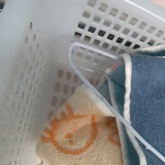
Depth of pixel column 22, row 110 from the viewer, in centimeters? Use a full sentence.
The estimated depth of pixel column 22, row 110 from the camera is 16.7 cm.
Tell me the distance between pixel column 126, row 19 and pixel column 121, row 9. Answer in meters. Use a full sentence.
The vector from pixel column 126, row 19 to pixel column 121, row 9 has a length of 0.011 m.
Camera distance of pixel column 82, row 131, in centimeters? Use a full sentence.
The distance between the lens and pixel column 82, row 131 is 16.9 cm.
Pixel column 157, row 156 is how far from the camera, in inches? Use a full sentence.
Pixel column 157, row 156 lies at roughly 5.6 in from the camera.
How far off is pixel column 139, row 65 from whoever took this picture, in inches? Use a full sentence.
The range from the camera to pixel column 139, row 65 is 6.4 in.
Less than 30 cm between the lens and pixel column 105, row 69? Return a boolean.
True
